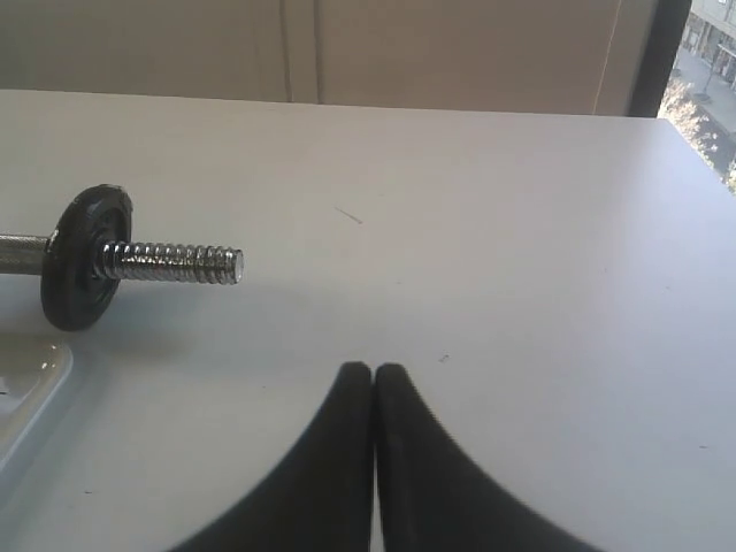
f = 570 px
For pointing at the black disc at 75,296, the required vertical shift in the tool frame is down.
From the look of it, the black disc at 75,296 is 306 millimetres from the camera.
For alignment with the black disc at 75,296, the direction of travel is left.
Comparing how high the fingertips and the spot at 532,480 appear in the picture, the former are higher.
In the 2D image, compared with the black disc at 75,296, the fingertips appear lower.
